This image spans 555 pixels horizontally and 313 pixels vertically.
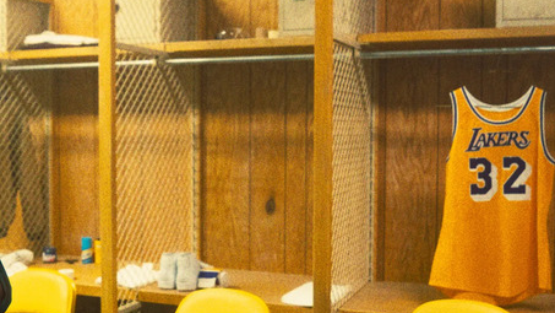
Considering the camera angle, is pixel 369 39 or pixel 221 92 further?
pixel 221 92

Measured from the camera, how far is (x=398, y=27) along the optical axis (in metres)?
3.16

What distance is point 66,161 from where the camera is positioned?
375 centimetres

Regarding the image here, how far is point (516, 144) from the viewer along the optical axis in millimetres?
2649

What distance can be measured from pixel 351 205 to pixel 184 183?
0.95 m

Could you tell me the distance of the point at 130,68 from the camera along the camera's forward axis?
3108 millimetres

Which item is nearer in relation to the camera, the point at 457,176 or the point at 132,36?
the point at 457,176

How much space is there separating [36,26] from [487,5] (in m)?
2.17

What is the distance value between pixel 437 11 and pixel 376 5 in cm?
26

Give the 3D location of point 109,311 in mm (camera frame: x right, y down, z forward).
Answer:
(-634, 584, 2716)

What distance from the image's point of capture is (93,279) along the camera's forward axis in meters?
3.15

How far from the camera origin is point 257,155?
3390mm

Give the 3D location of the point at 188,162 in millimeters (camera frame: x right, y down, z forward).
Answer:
(-428, 29, 3470)

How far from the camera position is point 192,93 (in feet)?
11.3

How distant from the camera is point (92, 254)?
11.6 feet

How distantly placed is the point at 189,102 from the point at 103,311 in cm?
113

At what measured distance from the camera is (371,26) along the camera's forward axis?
3.17m

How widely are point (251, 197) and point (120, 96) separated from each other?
760mm

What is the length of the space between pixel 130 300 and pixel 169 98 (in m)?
0.96

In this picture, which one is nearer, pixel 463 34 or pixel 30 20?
pixel 463 34

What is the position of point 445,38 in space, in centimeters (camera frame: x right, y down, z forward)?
(60, -42, 268)
